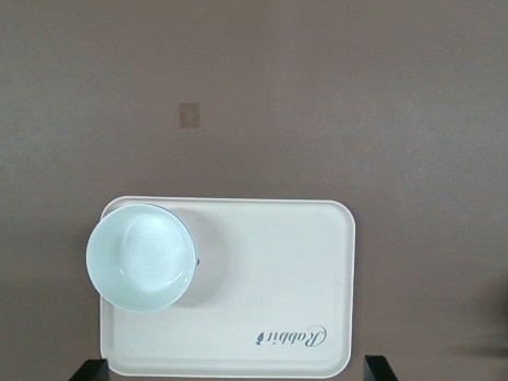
Not the pixel distance, the real one: how far is the white bowl at (141, 254) from the tray at (266, 308)?
6.5 inches
Could you tell me whether the white bowl at (141, 254) would fit into a gap 3.6 inches wide? Write 1 for yes and 0 for no.
0
